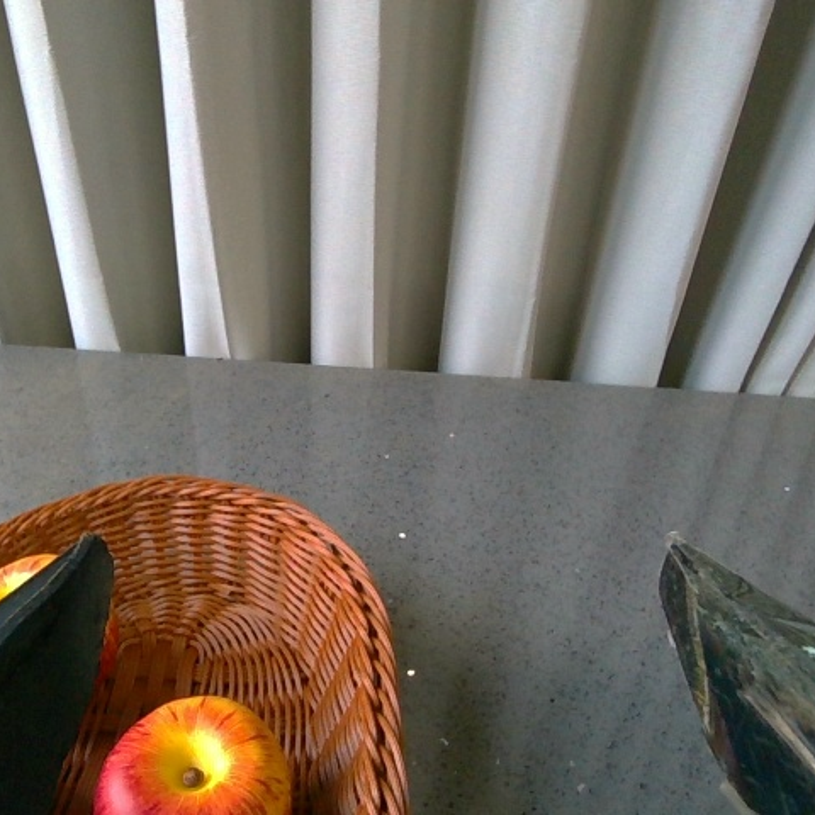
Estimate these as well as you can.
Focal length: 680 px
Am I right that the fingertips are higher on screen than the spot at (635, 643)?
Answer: Yes.
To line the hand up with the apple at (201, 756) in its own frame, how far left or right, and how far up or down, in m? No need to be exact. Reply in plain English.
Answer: Aligning the claw with the apple at (201, 756) in the gripper's own frame takes 0.05 metres left and 0.16 metres down.
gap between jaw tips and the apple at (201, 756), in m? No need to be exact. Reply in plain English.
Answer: The distance from the fingertips to the apple at (201, 756) is 0.19 metres.
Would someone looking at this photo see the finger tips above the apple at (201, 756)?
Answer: Yes.
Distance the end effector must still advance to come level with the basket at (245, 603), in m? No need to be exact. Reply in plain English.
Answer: For the fingertips to be even with the basket at (245, 603), the arm must advance 0.21 metres.
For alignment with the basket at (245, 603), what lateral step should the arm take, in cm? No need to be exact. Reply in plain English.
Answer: The sideways correction needed to align the end effector with the basket at (245, 603) is 5 centimetres left.
